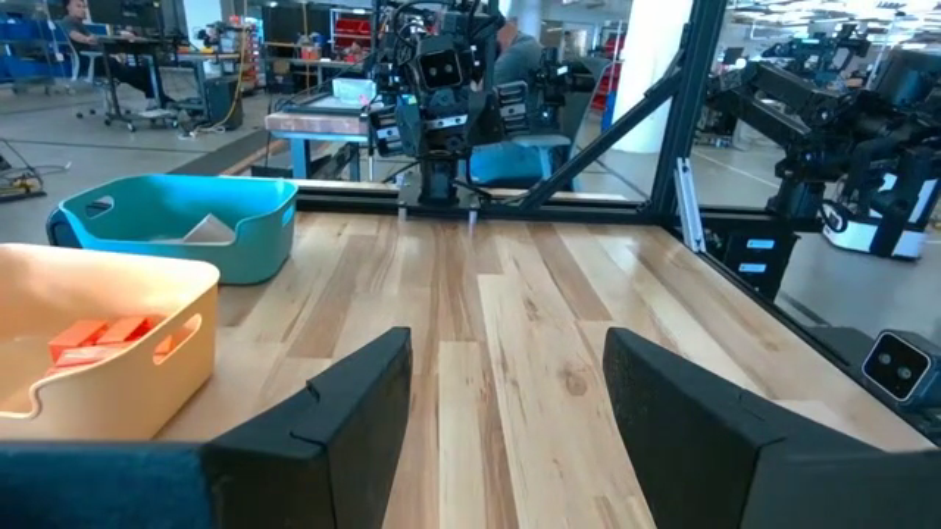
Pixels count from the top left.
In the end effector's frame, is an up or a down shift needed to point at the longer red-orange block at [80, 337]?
Down
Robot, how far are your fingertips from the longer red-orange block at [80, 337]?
Approximately 371 millimetres
